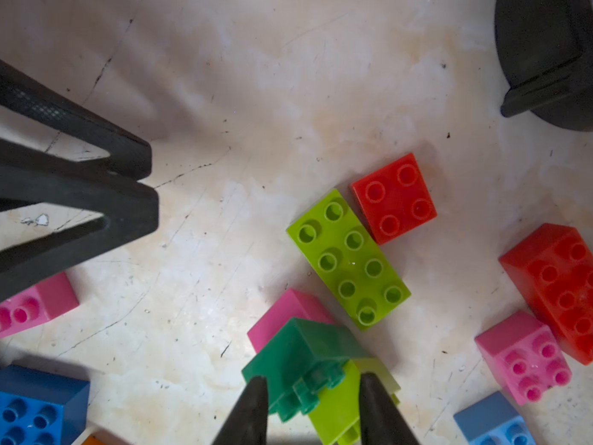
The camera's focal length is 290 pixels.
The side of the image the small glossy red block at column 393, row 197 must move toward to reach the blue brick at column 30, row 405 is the left.
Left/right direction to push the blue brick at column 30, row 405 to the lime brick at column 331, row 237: right.
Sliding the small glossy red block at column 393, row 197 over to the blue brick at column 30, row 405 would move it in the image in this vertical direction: down.
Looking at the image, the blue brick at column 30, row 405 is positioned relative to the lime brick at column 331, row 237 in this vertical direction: down.
